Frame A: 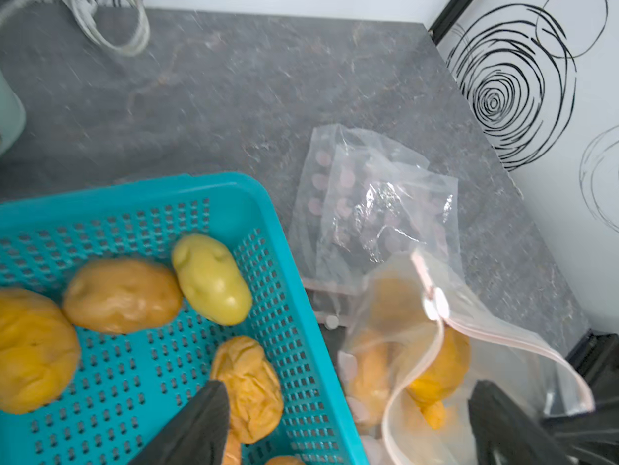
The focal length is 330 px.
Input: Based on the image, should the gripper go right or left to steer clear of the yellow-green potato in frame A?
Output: right
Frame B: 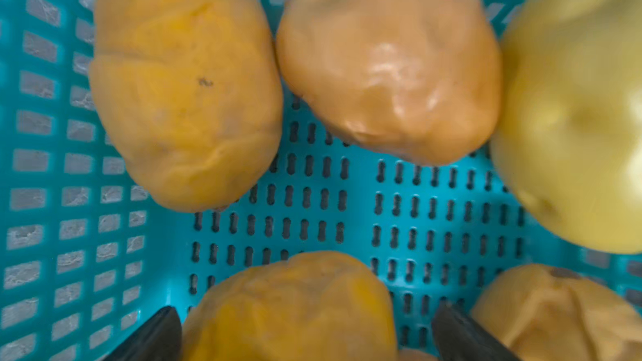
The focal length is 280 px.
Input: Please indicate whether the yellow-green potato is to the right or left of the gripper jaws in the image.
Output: right
